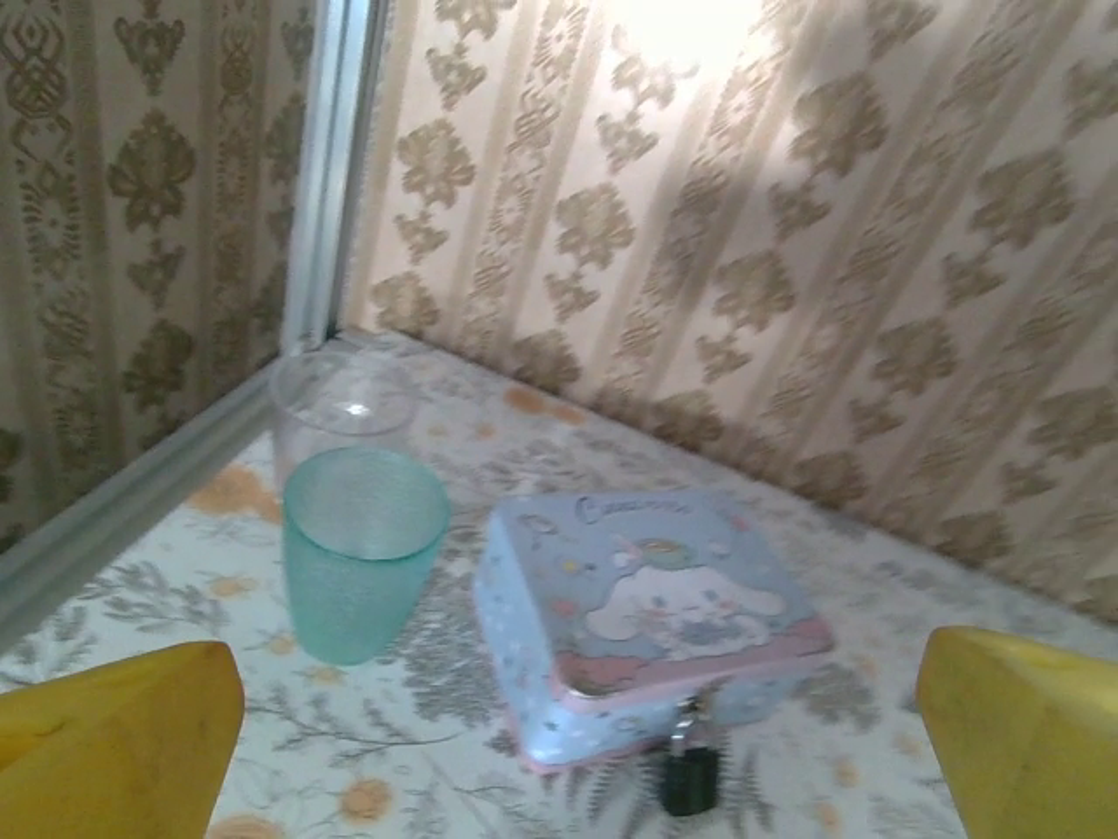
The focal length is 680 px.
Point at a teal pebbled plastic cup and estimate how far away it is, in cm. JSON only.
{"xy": [367, 511], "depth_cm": 33.1}
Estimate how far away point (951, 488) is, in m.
0.602
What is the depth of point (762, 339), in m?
0.577
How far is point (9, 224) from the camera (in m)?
0.325
